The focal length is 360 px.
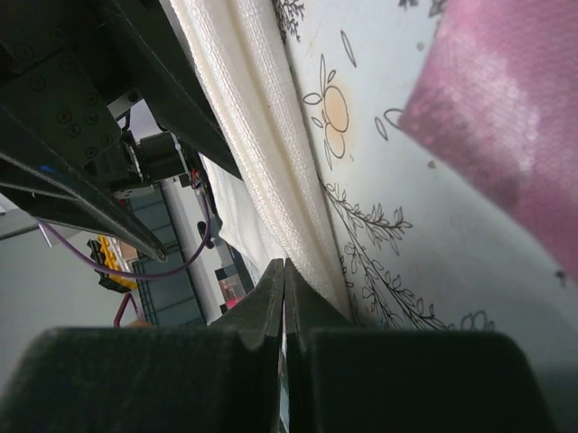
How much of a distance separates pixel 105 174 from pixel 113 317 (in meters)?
2.389

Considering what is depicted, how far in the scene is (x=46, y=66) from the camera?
0.480 ft

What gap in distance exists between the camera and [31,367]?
0.106 feet

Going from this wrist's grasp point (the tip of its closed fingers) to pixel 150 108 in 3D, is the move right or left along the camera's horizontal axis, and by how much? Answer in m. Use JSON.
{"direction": "left", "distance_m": 0.069}

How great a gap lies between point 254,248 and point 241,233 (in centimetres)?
2.2

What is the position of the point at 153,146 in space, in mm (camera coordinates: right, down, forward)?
(-180, -98, 469)

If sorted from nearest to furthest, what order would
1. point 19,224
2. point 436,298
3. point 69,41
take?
point 436,298, point 69,41, point 19,224

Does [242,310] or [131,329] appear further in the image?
[242,310]

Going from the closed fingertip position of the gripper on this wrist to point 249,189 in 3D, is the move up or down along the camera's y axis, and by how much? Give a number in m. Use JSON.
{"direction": "up", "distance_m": 0.028}

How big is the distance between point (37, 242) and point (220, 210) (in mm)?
3022

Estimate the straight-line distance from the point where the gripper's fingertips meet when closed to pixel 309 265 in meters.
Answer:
0.049

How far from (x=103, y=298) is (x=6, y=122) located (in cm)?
276.1

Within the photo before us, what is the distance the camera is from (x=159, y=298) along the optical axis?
238.4cm

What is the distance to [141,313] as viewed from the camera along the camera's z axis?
2392 mm

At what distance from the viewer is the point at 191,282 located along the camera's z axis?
2459 mm

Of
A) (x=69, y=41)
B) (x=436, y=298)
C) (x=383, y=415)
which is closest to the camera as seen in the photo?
(x=383, y=415)

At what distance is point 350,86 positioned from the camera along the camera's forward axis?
0.066 metres

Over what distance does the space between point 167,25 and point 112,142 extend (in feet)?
0.235

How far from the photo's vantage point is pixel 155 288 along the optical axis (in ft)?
7.922

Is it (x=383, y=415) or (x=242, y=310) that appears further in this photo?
(x=242, y=310)

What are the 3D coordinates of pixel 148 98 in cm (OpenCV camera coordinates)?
(-6.8, -5.9, 17.1)

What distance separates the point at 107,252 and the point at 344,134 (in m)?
2.925

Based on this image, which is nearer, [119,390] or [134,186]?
[119,390]

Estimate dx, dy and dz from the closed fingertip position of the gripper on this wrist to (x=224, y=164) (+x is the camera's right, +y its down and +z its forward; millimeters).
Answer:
(-29, -45, 15)

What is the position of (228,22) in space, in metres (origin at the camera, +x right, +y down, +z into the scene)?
(-0.015, -0.049, 0.087)

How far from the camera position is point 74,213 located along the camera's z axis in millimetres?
159

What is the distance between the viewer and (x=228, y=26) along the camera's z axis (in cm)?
8.7
